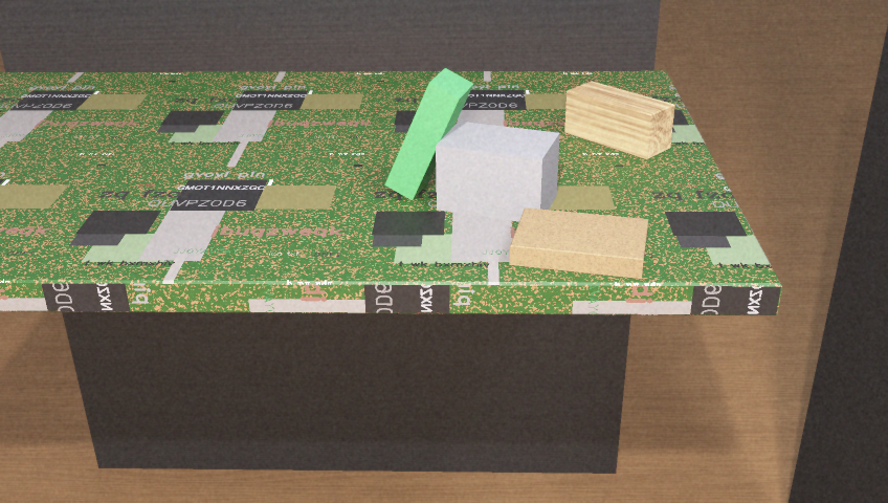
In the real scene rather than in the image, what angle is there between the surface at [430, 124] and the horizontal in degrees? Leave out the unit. 90
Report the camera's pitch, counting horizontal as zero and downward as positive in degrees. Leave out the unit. 29
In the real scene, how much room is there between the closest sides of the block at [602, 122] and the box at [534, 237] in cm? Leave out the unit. 16.8
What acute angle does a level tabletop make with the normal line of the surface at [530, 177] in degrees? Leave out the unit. 0
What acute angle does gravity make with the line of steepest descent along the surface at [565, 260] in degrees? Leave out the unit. 0
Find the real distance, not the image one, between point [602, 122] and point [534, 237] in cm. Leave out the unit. 25.3
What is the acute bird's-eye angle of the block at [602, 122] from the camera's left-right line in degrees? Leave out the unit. 45
